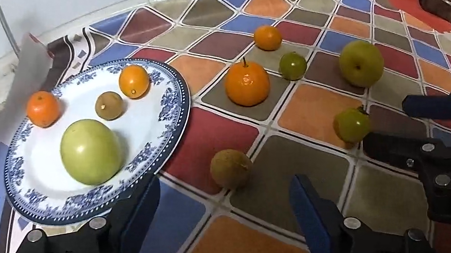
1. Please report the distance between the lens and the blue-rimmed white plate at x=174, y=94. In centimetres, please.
Roughly 21.6 centimetres from the viewpoint.
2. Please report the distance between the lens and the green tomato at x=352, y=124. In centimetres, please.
Roughly 15.7 centimetres from the viewpoint.
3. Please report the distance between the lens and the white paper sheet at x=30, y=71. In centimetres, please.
Roughly 26.4 centimetres from the viewpoint.
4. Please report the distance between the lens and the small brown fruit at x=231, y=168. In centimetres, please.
Roughly 14.2 centimetres from the viewpoint.
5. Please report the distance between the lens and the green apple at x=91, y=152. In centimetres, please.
Roughly 14.2 centimetres from the viewpoint.
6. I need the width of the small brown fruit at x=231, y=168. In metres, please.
Just about 0.026 metres.
